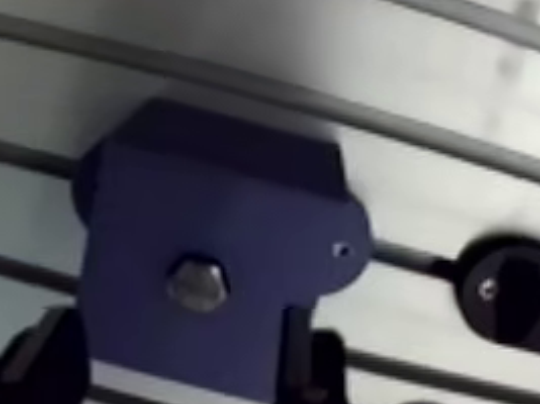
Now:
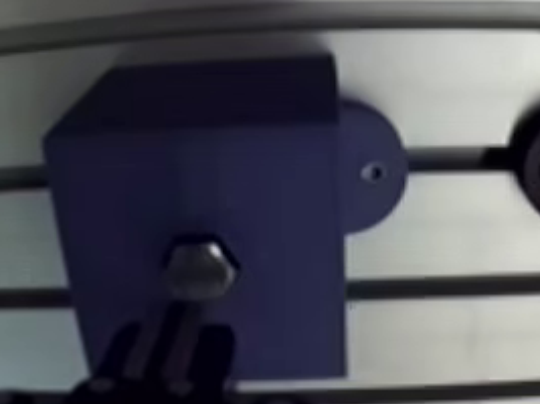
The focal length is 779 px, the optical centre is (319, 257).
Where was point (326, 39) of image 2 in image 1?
[336, 130]
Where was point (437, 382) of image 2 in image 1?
out of view
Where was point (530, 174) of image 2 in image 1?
[468, 288]
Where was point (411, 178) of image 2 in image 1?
[370, 264]
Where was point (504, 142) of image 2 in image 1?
[453, 257]
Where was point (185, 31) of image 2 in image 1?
[224, 86]
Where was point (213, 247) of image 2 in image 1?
[215, 270]
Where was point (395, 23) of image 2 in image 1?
[396, 134]
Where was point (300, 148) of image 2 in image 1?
[307, 216]
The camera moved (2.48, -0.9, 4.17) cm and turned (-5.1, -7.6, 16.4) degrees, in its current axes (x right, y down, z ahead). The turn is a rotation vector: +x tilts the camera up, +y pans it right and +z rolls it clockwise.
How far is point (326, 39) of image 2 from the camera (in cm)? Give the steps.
Match in image 1: (336, 130)
Lens distortion: too large to triangulate
Depth by eye ≈ 24.0 cm
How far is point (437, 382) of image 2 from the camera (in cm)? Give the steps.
Match in image 1: out of view, so can't triangulate
Depth by eye ≈ 30.4 cm
